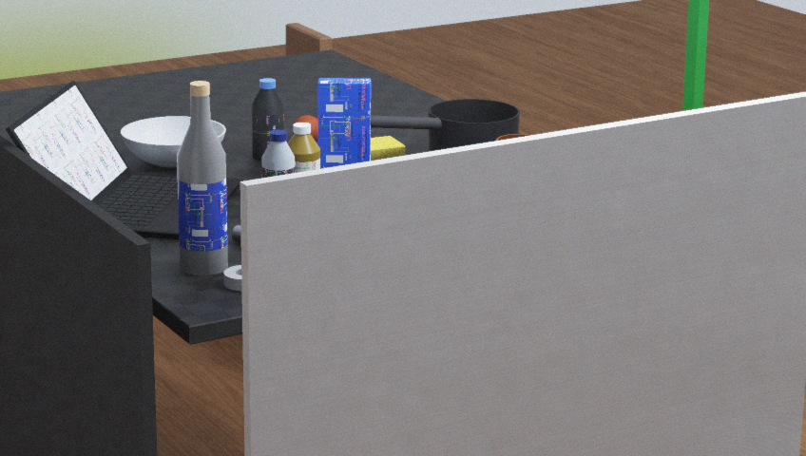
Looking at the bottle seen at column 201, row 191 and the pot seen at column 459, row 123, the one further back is the pot.
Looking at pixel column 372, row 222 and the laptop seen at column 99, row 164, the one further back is the laptop seen at column 99, row 164.
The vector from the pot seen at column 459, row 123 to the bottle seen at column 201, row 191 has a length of 70 centimetres.
